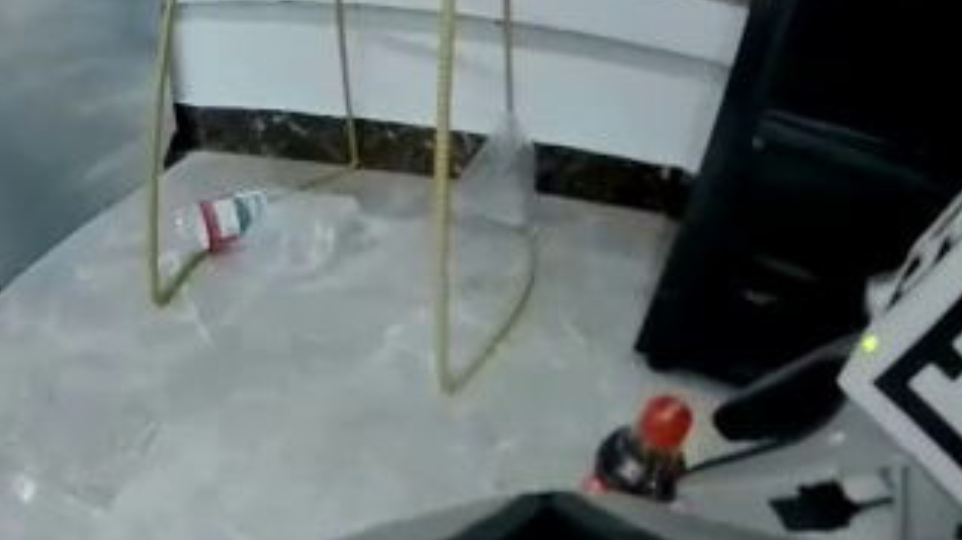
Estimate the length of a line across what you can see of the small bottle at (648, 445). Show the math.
True size ≈ 4.9 cm
Opposite edges: (604, 438), (681, 451)
Apparent size = √((681 - 604)² + (451 - 438)²) = 78 px
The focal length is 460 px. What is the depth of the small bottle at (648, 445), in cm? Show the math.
Depth = focal length × true size / apparent size = 460 × 4.9 / 78 = 28.9 cm
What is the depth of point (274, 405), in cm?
40.2
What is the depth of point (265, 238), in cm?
54.0
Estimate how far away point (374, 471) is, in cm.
36.8
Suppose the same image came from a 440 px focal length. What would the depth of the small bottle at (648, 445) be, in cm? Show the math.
Depth = focal length × true size / apparent size = 440 × 4.9 / 78 = 27.6 cm
